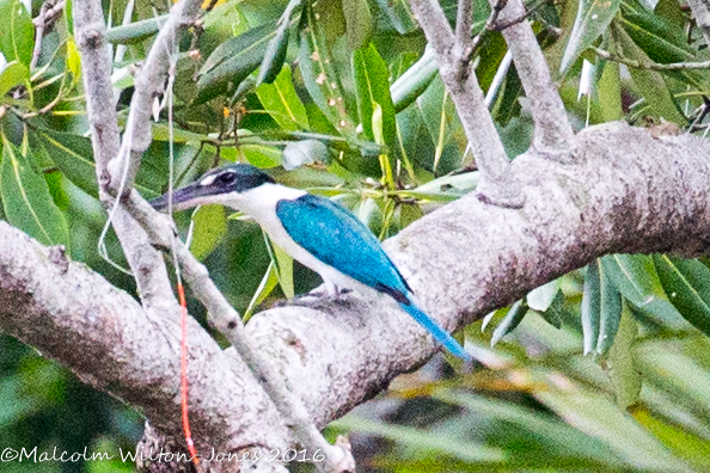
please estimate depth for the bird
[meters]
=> Roughly 1.23 meters
